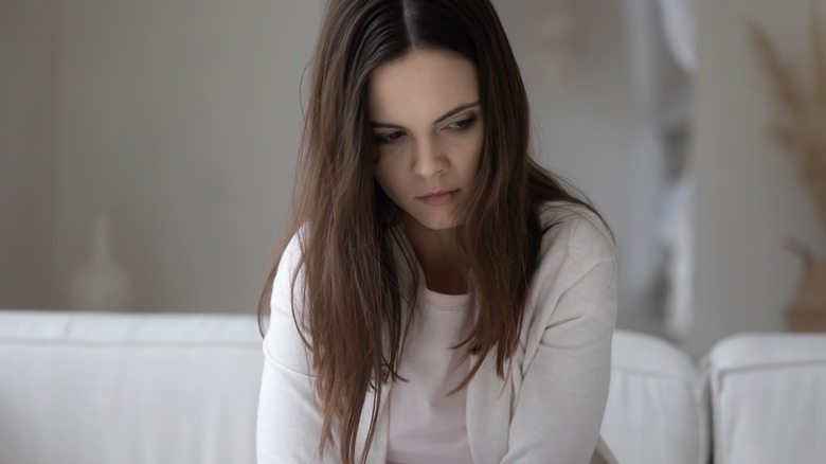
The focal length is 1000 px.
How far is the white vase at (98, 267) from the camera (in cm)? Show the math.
Endpoints: (101, 212), (101, 311)
True size ≈ 32.5 cm
Apparent size = 311 - 212 = 99 px
Distance = focal length * true size / apparent size = 1000 * 32.5 / 99 = 328.3 cm
